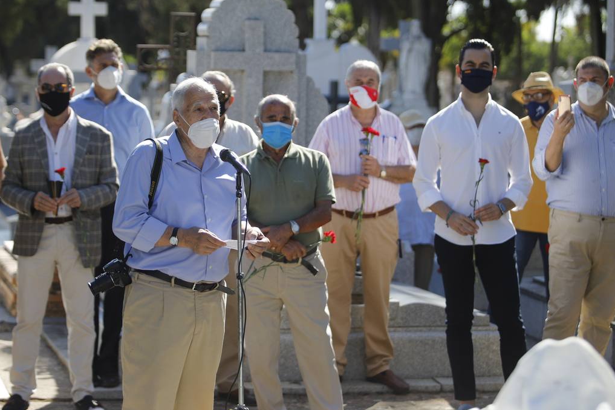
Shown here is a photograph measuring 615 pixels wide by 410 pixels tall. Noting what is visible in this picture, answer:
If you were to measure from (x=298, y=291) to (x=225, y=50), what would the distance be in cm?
337

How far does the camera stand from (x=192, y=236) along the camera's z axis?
4584 millimetres

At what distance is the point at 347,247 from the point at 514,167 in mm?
1285

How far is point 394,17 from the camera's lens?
34.0 meters

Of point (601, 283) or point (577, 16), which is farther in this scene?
point (577, 16)

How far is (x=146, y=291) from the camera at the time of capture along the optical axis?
15.5 feet

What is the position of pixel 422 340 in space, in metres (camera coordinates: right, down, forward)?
(0.79, 0.93, 7.42)

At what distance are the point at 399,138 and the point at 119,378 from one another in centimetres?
245

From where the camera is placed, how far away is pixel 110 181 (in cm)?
653

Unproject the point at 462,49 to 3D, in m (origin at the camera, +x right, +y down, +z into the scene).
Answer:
(0.90, -0.91, 6.27)

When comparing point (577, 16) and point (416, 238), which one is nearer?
point (416, 238)

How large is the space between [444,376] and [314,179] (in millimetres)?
2175

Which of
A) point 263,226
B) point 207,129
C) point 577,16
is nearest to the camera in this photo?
point 207,129

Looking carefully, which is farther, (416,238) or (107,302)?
(416,238)

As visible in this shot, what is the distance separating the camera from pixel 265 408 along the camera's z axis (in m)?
6.08

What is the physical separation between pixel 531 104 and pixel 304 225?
3.08m

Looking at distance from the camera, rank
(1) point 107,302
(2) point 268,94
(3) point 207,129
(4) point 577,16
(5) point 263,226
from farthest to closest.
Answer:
(4) point 577,16, (2) point 268,94, (1) point 107,302, (5) point 263,226, (3) point 207,129

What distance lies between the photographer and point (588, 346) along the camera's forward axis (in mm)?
3232

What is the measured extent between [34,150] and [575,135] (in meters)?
3.24

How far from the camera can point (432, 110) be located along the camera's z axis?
22577mm

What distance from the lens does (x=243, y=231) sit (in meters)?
4.83

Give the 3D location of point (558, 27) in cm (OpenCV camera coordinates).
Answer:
(723, -511, 3116)

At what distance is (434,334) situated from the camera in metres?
7.47
